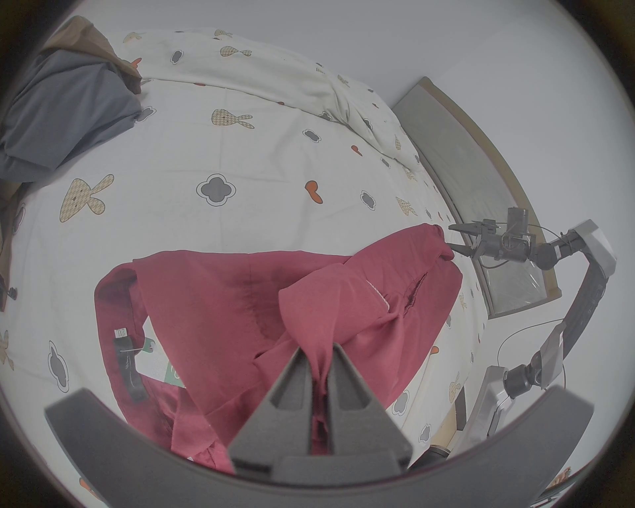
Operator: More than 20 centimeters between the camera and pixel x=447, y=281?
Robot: yep
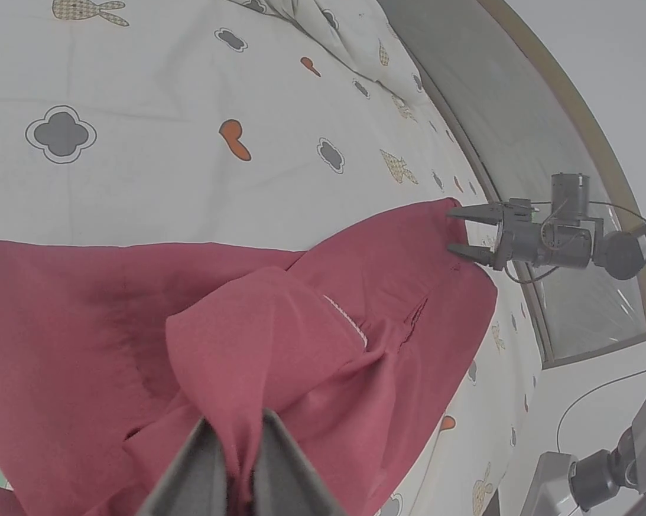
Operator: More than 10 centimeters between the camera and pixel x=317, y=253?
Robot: yep
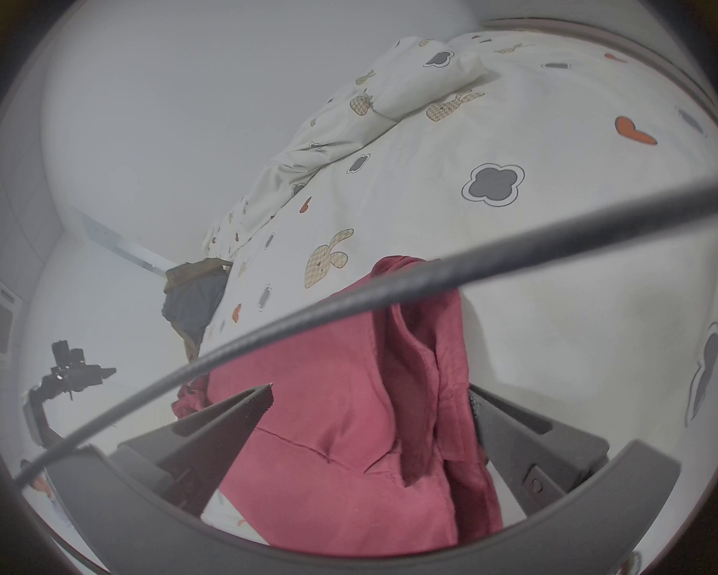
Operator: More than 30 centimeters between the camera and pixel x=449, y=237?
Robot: nope
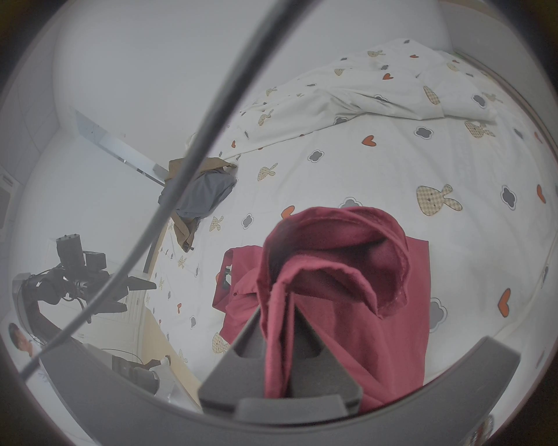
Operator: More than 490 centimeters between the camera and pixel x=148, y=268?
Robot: nope
